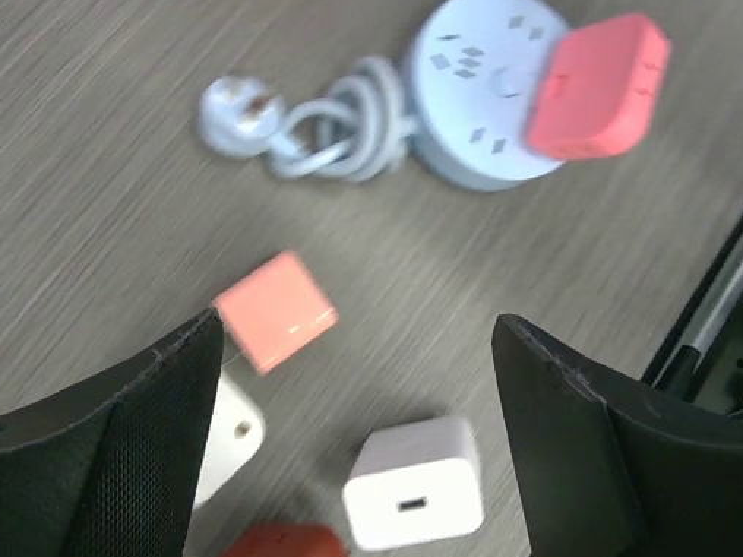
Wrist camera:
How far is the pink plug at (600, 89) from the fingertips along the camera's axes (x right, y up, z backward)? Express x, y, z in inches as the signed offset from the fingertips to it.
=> (4.1, 3.6, -4.2)
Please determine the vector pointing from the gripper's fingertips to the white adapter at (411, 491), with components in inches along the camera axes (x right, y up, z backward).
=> (0.7, -3.1, -3.4)
